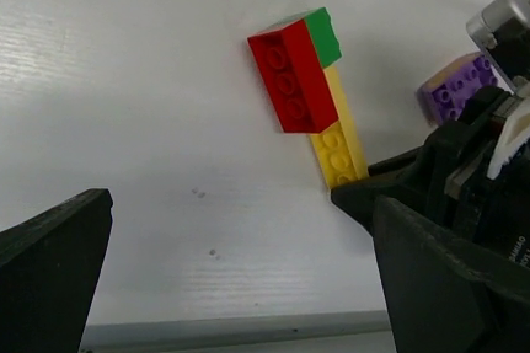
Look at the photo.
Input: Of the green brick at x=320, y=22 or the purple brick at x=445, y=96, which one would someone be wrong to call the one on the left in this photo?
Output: the purple brick
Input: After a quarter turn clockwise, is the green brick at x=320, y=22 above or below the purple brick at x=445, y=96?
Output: above
